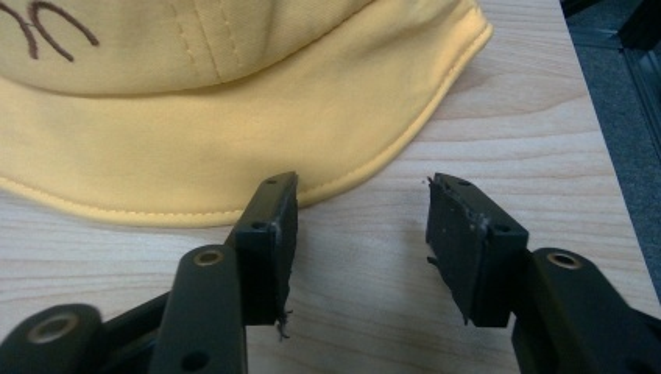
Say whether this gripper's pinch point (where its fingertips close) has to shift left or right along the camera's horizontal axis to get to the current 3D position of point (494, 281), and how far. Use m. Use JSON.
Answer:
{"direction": "right", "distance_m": 0.025}

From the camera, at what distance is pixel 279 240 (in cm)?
7.1

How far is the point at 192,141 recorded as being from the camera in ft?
0.331

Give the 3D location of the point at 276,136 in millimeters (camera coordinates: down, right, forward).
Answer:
(-16, -17, 106)

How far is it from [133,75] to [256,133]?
1.39 inches

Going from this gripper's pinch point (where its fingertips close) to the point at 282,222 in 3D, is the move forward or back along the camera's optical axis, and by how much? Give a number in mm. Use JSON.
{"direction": "back", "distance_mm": 38}

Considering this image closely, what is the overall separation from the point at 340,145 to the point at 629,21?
1456mm

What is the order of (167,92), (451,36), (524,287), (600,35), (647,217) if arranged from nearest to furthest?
1. (524,287)
2. (167,92)
3. (451,36)
4. (647,217)
5. (600,35)

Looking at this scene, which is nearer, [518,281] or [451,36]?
[518,281]

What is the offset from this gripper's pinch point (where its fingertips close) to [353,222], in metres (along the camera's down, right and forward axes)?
(0.005, -0.001, 0.003)

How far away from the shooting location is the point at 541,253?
66mm

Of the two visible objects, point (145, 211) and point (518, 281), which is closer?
point (518, 281)

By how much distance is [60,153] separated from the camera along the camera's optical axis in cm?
10.5

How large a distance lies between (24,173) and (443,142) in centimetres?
14.7

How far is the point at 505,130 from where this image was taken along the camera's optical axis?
0.135m

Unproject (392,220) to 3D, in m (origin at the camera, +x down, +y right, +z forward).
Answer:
(0.012, 0.021, 0.115)

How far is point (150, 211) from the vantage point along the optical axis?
10.8cm

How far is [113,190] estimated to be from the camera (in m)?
0.106

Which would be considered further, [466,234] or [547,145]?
[547,145]

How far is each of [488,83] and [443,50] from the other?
0.037 m

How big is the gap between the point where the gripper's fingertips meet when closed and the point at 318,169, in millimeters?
18

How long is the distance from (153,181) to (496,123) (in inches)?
5.06

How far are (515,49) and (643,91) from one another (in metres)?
1.231

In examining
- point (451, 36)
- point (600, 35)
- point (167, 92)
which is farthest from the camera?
point (600, 35)

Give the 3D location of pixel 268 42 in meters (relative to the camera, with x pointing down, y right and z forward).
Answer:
(-0.039, -0.016, 0.091)

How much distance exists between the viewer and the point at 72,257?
4.26 inches

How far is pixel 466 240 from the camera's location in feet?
0.244
